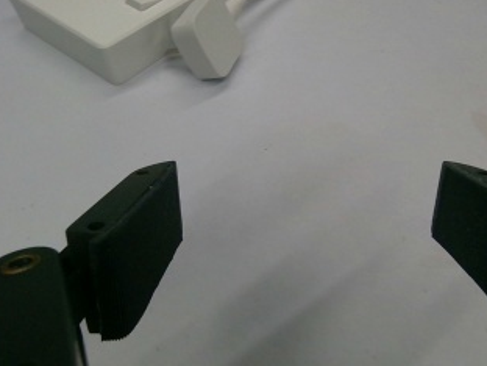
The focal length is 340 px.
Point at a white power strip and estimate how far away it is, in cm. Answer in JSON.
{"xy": [114, 28], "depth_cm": 17.6}
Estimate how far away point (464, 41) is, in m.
0.231
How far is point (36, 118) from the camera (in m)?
0.172
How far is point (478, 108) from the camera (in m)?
0.196
